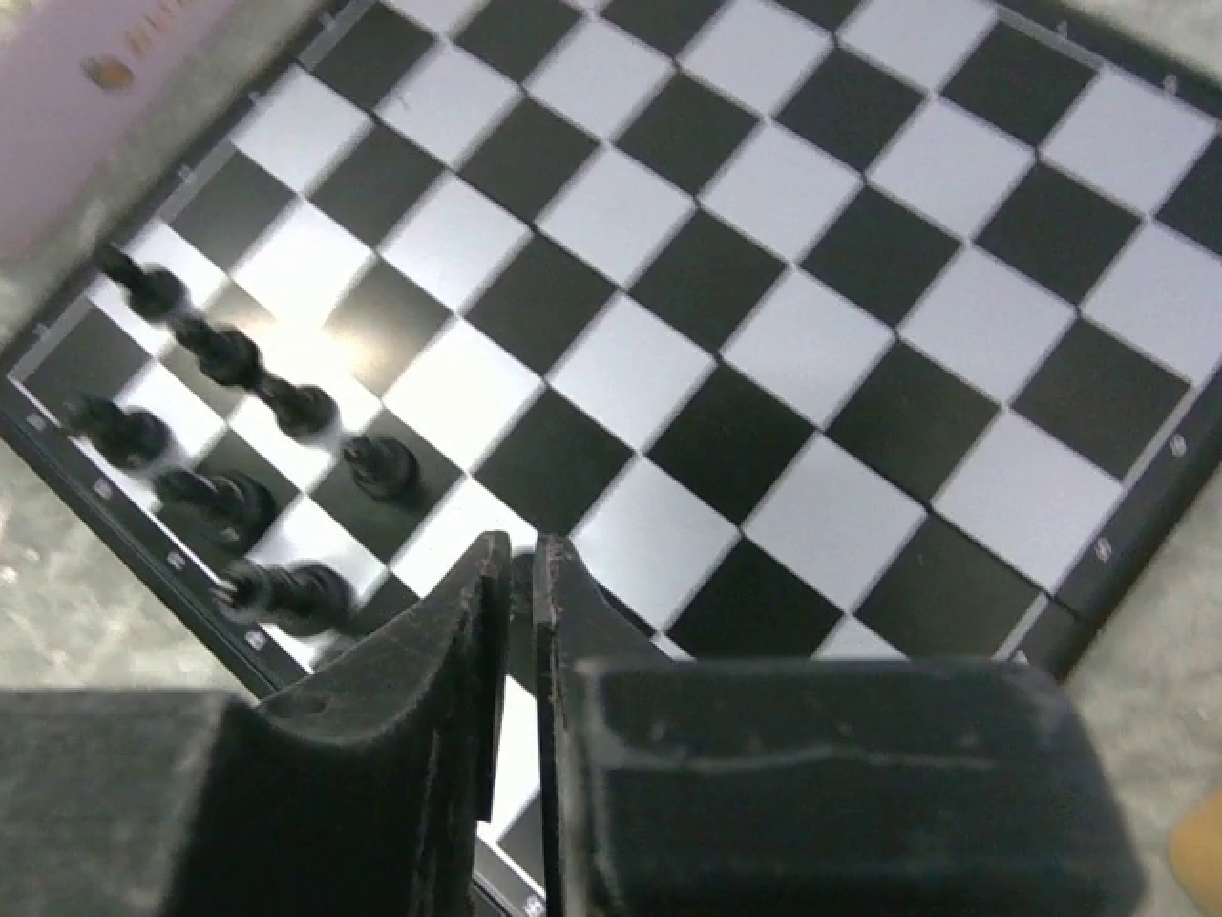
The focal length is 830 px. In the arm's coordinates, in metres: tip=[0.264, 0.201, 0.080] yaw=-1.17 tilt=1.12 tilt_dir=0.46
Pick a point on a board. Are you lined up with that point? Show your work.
Board: pixel (818, 295)
Where the gripper would land if lowered vertically: (566, 588)
Gap right in the image ≈ 0.067 m
Gap up in the image ≈ 0.075 m
Image right, in the arm's axes = (cos(yaw), sin(yaw)) = (cos(-1.17), sin(-1.17)) = (0.390, -0.921)
Image up, in the arm's axes = (-sin(yaw), cos(yaw)) = (0.921, 0.390)
Move = gap right × image right + gap up × image up = 0.067 × (0.390, -0.921) + 0.075 × (0.921, 0.390) = (0.095, -0.032) m
New position = tip + move = (0.264, 0.201) + (0.095, -0.032) = (0.359, 0.169) m
Length of the move = √(0.095² + (-0.032)²) = 0.100 m
Lined up (within 0.02 m)? 0.100 ≥ 0.02, so no
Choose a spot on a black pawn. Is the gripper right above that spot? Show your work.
Black pawn: pixel (380, 459)
Where the gripper would land if lowered vertically: (566, 588)
Gap right in the image ≈ -0.046 m
Gap up in the image ≈ 0.033 m
Image right, in the arm's axes = (cos(yaw), sin(yaw)) = (cos(-1.17), sin(-1.17)) = (0.390, -0.921)
Image up, in the arm's axes = (-sin(yaw), cos(yaw)) = (0.921, 0.390)
Move = gap right × image right + gap up × image up = -0.046 × (0.390, -0.921) + 0.033 × (0.921, 0.390) = (0.012, 0.055) m
New position = tip + move = (0.264, 0.201) + (0.012, 0.055) = (0.276, 0.256) m
Length of the move = √(0.012² + 0.055²) = 0.056 m
Lined up (within 0.02 m)? 0.056 ≥ 0.02, so no
